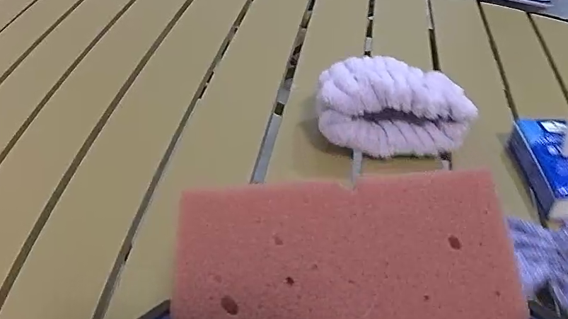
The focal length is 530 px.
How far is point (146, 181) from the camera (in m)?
0.306
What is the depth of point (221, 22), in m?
0.460
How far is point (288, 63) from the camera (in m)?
0.420
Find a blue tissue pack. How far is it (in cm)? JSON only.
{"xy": [566, 187], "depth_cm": 31.2}
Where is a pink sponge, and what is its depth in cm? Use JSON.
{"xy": [322, 301], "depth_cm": 13.3}
